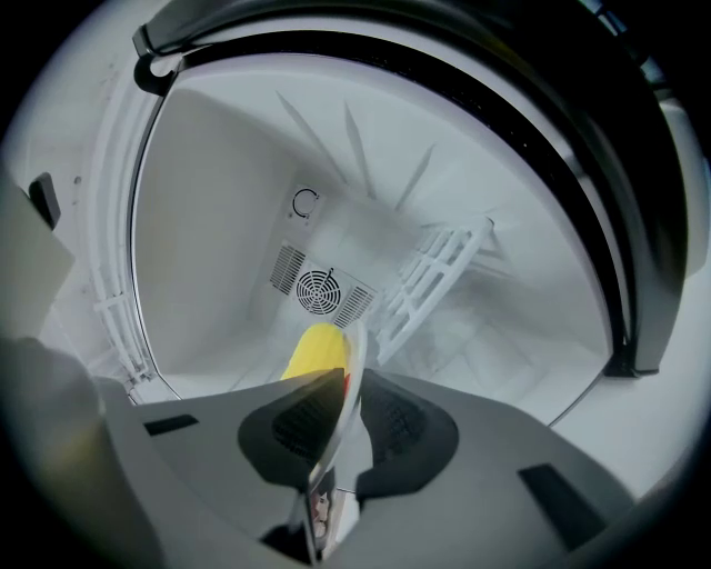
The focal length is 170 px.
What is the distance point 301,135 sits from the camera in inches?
4.12

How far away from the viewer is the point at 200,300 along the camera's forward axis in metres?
0.197

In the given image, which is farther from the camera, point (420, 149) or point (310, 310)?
point (310, 310)

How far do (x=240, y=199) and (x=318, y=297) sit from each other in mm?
186

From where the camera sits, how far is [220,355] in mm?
254

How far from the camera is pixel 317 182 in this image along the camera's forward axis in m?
0.228

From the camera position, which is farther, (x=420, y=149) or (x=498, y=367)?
(x=498, y=367)

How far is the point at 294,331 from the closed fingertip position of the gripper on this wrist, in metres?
0.244

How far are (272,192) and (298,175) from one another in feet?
0.160

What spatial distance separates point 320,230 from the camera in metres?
0.253

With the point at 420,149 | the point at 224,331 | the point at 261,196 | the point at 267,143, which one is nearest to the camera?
the point at 420,149

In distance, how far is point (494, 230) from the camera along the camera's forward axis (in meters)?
0.080

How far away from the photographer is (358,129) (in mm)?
69

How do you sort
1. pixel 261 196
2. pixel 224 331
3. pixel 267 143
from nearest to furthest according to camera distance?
1. pixel 267 143
2. pixel 261 196
3. pixel 224 331

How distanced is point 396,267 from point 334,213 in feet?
0.406

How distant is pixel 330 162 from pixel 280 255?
18.0 cm

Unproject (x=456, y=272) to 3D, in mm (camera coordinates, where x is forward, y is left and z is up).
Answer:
(86, -61, 8)

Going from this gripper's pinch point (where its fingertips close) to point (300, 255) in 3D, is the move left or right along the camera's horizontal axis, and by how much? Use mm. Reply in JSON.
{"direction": "left", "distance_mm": 75}

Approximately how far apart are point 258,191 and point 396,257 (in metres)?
0.217

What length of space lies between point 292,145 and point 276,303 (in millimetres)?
264

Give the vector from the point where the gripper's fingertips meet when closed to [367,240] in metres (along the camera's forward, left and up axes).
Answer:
(0.140, -0.033, 0.121)

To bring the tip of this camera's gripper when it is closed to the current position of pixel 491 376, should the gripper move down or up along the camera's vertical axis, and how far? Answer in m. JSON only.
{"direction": "down", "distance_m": 0.063}

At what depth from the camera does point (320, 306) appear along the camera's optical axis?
0.288 meters

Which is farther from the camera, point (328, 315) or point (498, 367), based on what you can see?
point (328, 315)

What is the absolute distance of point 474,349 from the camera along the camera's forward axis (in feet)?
0.700

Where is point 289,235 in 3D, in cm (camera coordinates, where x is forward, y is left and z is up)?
(26.4, 10.0, 8.5)

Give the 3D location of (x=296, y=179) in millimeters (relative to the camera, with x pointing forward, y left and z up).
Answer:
(230, 83, 167)
